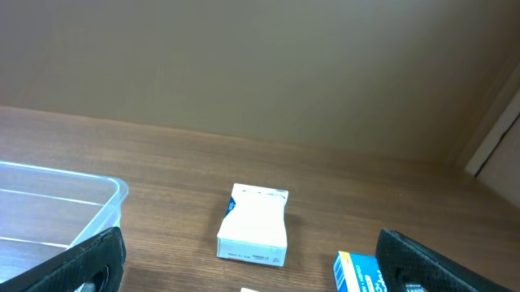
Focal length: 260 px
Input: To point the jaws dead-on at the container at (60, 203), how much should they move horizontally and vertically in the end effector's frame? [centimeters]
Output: The gripper should go 20.1 cm to the left and 9.4 cm down.
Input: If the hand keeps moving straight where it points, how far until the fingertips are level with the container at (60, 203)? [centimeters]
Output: About 14.3 cm.
